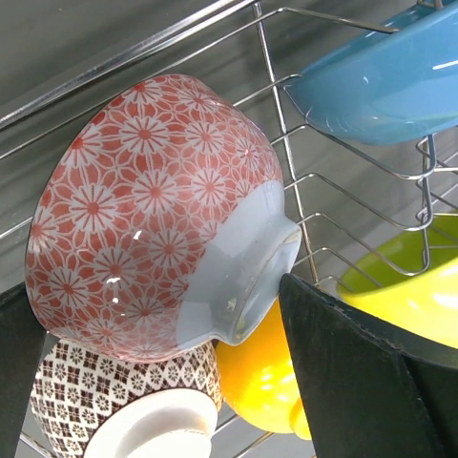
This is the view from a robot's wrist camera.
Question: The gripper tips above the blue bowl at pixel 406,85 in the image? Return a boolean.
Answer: false

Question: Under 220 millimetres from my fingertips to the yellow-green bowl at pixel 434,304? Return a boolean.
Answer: true

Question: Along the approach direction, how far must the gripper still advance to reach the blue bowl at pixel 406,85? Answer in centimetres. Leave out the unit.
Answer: 4.7

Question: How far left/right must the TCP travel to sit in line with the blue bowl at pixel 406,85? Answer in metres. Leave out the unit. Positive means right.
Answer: +0.089

